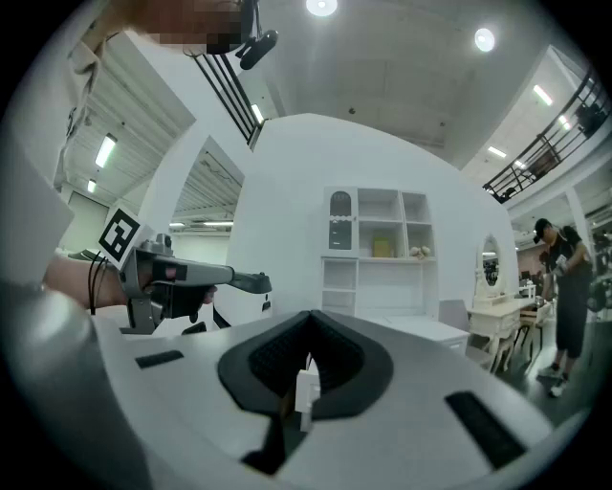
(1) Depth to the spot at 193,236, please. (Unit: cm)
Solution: Seen from the camera, the spot at 193,236 lies at a depth of 497 centimeters.
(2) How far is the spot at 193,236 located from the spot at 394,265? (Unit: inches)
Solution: distance from the spot at 193,236 to the spot at 394,265 is roughly 261 inches
